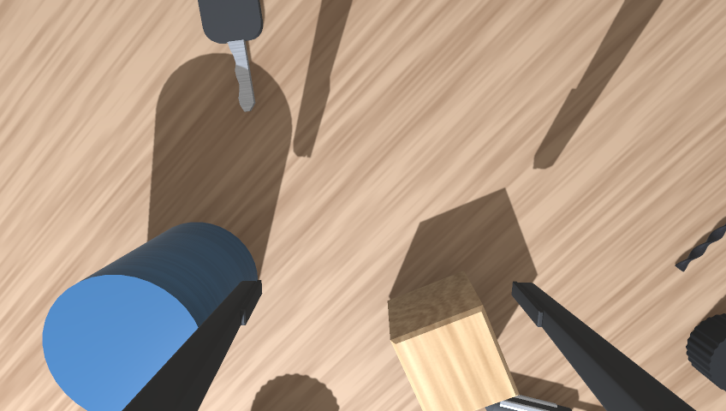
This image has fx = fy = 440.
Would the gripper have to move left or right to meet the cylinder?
Left.

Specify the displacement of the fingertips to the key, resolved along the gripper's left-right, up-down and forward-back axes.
Left 59 millimeters; up 91 millimeters; forward 38 millimeters.

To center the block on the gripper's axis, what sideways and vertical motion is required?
Right 23 millimeters; down 24 millimeters.

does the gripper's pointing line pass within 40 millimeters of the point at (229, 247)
No.

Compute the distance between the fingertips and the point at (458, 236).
52 millimeters.

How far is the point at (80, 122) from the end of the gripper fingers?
147 millimeters.

